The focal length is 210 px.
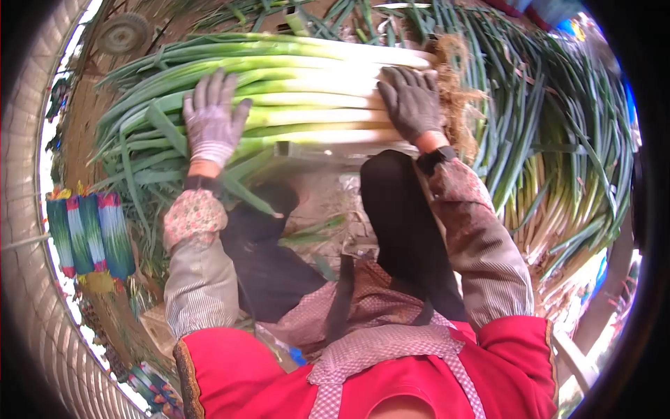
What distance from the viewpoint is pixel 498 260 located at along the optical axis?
0.200 m

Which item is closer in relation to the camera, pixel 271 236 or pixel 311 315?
pixel 311 315

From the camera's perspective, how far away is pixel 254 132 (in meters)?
0.383

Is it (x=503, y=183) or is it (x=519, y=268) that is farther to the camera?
(x=503, y=183)

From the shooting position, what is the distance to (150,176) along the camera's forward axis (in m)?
0.357

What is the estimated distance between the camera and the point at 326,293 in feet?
1.232

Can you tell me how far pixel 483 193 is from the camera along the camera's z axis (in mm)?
247

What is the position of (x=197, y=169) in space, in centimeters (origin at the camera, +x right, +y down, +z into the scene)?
(-19.5, -5.1, 29.4)

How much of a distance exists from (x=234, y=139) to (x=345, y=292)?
34.6cm

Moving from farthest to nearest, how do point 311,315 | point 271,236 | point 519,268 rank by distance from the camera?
point 271,236
point 311,315
point 519,268

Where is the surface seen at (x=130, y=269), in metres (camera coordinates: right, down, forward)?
(-1.580, 0.566, 1.174)

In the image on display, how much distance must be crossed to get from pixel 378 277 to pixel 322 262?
1.417ft

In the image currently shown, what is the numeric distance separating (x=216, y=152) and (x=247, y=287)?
227 mm

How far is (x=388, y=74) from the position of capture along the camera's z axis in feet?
1.050

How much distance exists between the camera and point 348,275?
1.381ft

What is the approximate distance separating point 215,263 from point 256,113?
25.1 cm

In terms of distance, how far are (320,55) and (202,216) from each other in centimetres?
36.3

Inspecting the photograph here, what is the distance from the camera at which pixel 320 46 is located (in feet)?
1.153

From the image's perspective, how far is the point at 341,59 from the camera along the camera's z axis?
14.18 inches

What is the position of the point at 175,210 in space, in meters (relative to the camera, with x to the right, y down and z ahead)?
(-0.203, 0.014, 0.250)

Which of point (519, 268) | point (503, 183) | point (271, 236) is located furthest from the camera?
point (503, 183)

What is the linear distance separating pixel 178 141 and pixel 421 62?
502 mm

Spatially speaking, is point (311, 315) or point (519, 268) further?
point (311, 315)
